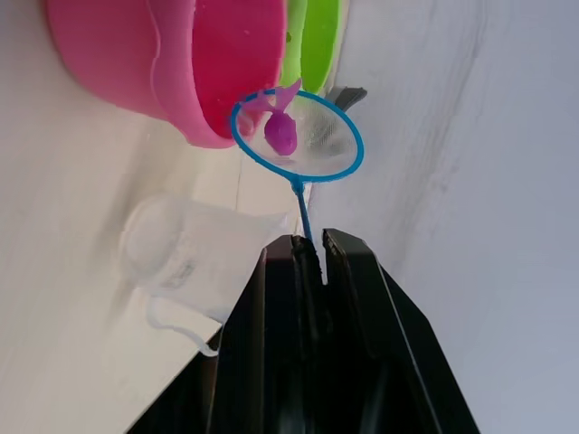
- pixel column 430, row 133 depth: 24.2 inches
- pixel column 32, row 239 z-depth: 7.5 inches
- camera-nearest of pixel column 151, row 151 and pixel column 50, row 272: pixel column 50, row 272
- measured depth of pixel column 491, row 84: 22.9 inches
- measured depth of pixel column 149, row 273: 10.4 inches
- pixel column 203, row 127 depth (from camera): 6.8 inches
